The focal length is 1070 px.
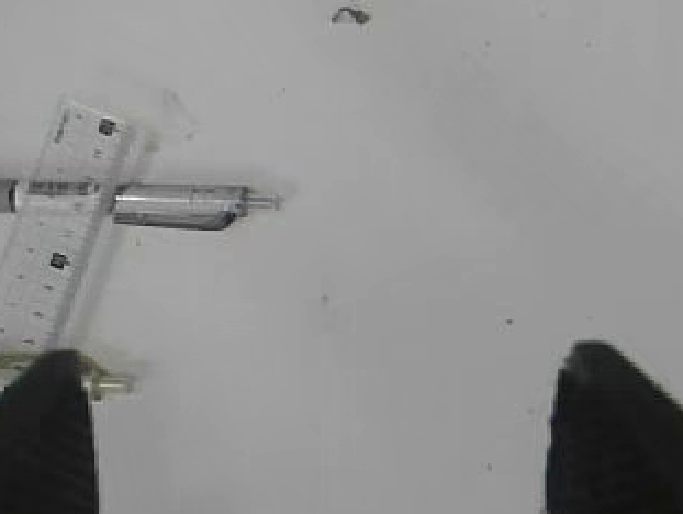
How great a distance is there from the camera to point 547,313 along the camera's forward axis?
1.242 ft

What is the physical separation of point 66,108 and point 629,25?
0.656ft

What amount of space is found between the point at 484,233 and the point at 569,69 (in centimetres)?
6.5

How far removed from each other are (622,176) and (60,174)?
7.77 inches

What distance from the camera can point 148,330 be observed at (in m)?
0.39

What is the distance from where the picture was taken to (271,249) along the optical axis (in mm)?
387

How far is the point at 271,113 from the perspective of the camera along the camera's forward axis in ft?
1.26

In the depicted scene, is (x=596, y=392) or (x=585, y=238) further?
(x=585, y=238)

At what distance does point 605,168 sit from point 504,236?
4.2 centimetres

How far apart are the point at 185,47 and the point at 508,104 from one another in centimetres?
11.8

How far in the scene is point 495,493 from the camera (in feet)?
1.26

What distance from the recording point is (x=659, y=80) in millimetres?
369

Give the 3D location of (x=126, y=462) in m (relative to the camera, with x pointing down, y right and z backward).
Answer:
(0.074, -0.078, -0.398)

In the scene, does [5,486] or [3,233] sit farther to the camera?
[3,233]

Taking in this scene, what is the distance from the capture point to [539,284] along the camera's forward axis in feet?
1.24

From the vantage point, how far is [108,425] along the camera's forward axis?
39.8 centimetres

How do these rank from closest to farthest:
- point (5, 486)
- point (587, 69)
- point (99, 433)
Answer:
point (5, 486), point (587, 69), point (99, 433)

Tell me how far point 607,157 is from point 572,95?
0.02 metres

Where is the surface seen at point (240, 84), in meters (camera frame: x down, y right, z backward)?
(-0.062, -0.036, -0.384)

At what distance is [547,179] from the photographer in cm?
37.5

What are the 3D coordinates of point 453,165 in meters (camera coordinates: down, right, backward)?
(-0.032, 0.039, -0.378)

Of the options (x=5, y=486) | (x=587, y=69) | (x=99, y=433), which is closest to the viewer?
(x=5, y=486)

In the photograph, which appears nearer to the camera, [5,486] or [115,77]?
[5,486]
